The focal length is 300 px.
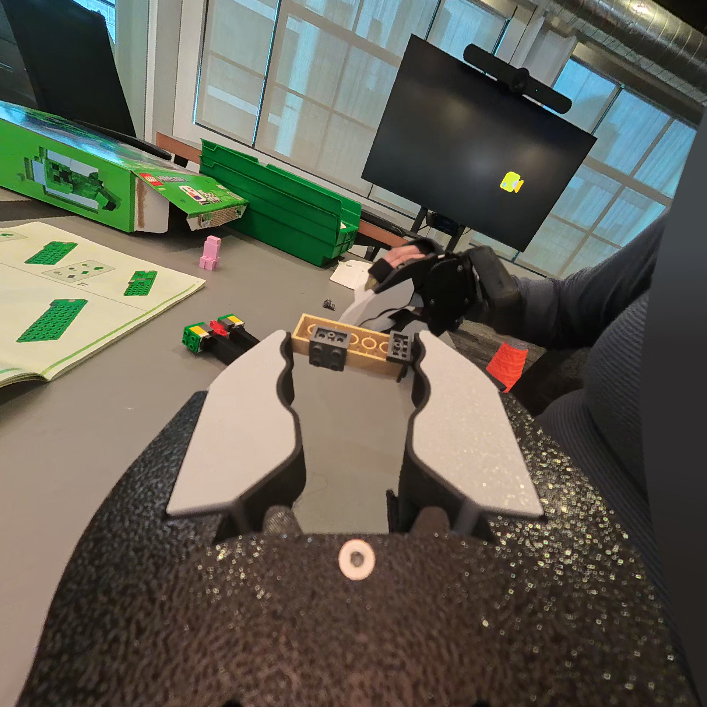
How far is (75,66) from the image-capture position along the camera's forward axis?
37.85 inches

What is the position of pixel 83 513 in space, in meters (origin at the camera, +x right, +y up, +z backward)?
(-0.117, -0.069, -0.128)

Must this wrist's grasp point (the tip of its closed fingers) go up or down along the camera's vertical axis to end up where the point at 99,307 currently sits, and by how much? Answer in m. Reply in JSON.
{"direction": "up", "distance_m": 0.028}

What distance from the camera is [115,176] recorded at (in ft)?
1.156

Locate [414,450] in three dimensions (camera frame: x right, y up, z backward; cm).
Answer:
(1.5, -2.4, -7.3)

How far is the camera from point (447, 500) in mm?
66

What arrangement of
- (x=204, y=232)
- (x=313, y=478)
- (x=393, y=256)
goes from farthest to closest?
(x=204, y=232) > (x=393, y=256) > (x=313, y=478)

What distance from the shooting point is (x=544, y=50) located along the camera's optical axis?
2.956m

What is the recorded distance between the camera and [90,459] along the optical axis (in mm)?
147

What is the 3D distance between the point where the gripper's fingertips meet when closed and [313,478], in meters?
0.099

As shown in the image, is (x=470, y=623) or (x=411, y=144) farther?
(x=411, y=144)

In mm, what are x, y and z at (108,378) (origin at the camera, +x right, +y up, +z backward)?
(-158, -16, -191)

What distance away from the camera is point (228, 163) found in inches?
21.12

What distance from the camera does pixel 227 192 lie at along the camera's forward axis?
52.2 centimetres

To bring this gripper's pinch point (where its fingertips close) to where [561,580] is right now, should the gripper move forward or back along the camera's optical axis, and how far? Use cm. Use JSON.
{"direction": "back", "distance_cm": 9.4}

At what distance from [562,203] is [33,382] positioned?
15.851 feet

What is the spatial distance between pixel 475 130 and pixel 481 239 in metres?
1.553

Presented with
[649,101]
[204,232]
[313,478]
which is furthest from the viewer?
[649,101]

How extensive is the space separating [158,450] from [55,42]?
4.989ft

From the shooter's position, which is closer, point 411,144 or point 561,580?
point 561,580

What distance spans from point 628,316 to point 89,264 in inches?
19.31

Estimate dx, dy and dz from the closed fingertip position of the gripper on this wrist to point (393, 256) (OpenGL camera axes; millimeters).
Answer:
(43, 96, -177)

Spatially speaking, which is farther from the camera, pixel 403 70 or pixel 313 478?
pixel 403 70

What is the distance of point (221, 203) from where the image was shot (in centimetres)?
46.1

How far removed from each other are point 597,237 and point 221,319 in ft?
16.585

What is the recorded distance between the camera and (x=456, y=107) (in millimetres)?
2290

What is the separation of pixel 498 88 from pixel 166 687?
10.490 feet
